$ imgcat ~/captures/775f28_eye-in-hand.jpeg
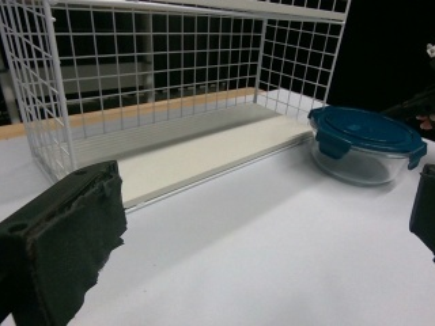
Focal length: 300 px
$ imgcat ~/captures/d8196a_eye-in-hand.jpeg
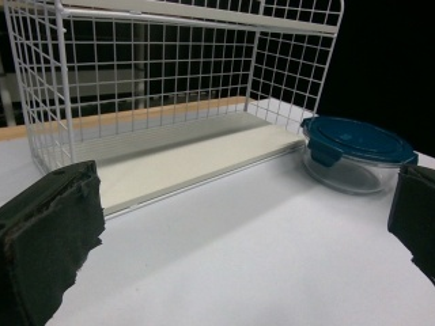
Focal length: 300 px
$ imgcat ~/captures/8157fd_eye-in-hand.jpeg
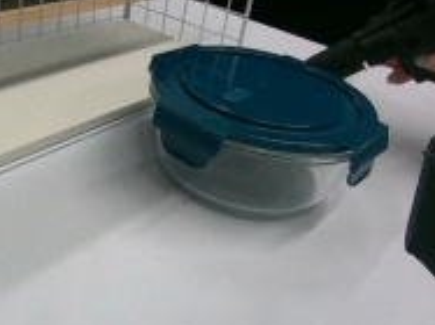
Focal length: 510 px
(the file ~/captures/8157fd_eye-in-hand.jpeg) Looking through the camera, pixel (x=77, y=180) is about thirteen inches away.
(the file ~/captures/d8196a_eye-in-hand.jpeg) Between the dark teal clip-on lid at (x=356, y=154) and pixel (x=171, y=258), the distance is ten inches.
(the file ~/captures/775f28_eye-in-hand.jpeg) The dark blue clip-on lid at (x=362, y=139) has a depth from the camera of fourteen inches.
